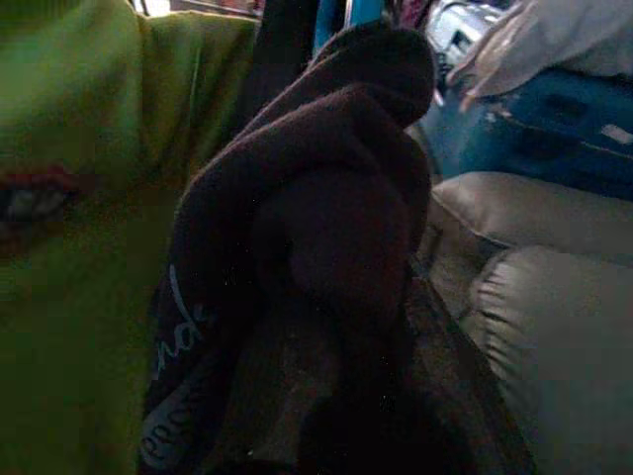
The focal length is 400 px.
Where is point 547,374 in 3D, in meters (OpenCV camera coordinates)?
(0.177, 0.109, 0.305)

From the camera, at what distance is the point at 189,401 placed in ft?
0.281

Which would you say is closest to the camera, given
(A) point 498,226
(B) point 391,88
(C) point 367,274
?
(C) point 367,274

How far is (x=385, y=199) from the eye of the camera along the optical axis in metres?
0.063

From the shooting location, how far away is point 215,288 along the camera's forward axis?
73mm

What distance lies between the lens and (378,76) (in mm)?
84

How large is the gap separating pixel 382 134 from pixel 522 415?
31.1cm

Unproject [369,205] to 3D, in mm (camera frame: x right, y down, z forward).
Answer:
(8, -4, 61)

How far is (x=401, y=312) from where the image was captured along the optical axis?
63 millimetres

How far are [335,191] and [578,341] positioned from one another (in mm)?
342

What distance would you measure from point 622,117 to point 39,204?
24.96 inches

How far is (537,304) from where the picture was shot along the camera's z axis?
34.0cm

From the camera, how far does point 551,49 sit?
1.573 feet

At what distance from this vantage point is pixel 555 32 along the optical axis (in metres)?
0.465

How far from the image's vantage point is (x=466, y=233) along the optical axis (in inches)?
17.39

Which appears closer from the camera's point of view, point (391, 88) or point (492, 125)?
point (391, 88)

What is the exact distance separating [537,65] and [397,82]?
1.693 ft

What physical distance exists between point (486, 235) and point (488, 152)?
0.196 metres

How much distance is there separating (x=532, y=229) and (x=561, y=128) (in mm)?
192

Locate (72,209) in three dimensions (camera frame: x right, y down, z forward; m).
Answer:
(-0.111, -0.010, 0.181)

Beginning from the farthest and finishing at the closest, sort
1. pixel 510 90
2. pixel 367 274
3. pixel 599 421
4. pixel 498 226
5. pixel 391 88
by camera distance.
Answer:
pixel 510 90 > pixel 498 226 > pixel 599 421 > pixel 391 88 > pixel 367 274

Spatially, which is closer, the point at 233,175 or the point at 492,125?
the point at 233,175

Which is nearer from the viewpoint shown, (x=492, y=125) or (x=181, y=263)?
(x=181, y=263)
